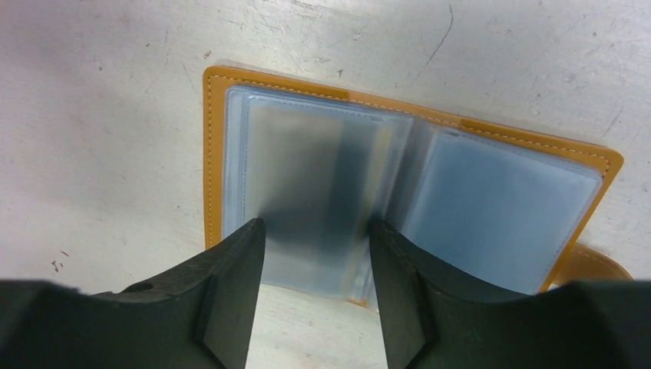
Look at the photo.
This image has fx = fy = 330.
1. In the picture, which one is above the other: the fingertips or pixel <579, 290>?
the fingertips
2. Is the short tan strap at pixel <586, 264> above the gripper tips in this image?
no
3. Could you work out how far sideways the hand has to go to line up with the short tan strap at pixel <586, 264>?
4.4 in right
